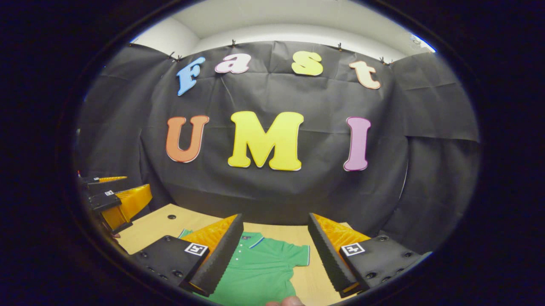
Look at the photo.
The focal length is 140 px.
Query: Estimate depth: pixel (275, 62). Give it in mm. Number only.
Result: 648
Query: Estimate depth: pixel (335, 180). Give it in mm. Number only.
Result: 619
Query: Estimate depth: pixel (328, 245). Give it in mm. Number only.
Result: 70
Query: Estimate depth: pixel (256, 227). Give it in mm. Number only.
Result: 612
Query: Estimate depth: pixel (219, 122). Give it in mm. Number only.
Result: 638
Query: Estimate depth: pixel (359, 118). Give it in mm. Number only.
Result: 600
